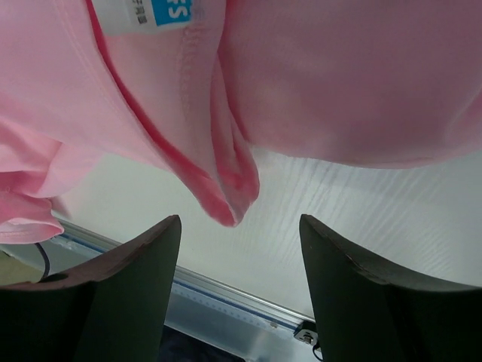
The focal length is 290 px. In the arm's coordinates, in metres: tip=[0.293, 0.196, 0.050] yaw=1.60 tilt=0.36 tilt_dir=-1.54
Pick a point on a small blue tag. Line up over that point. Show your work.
Small blue tag: pixel (169, 11)
Where the gripper would land: (241, 213)
Offset right in the picture ≈ -0.022 m
Offset up in the picture ≈ 0.093 m
Picture right, in the arm's axes = (cos(yaw), sin(yaw)) = (cos(1.60), sin(1.60)) = (-0.029, 1.000)
Picture up, in the arm's axes = (-sin(yaw), cos(yaw)) = (-1.000, -0.029)
Move = offset right × picture right + offset up × picture up = -0.022 × (-0.029, 1.000) + 0.093 × (-1.000, -0.029) = (-0.092, -0.025) m
Goal = tip + move = (0.293, 0.196) + (-0.092, -0.025) = (0.201, 0.171) m
Length of the move = √((-0.092)² + (-0.025)²) = 0.095 m
Lined up already (within 0.02 m)? 0.095 ≥ 0.02, so no
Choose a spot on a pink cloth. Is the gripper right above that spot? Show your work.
Pink cloth: pixel (369, 83)
Where the gripper would land: (241, 213)
Offset right in the picture ≈ 0.040 m
Offset up in the picture ≈ 0.069 m
Picture right, in the arm's axes = (cos(yaw), sin(yaw)) = (cos(1.60), sin(1.60)) = (-0.029, 1.000)
Picture up, in the arm's axes = (-sin(yaw), cos(yaw)) = (-1.000, -0.029)
Move = offset right × picture right + offset up × picture up = 0.040 × (-0.029, 1.000) + 0.069 × (-1.000, -0.029) = (-0.070, 0.038) m
Goal = tip + move = (0.293, 0.196) + (-0.070, 0.038) = (0.223, 0.234) m
Length of the move = √((-0.070)² + 0.038²) = 0.080 m
Lined up (within 0.02 m)? 0.080 ≥ 0.02, so no
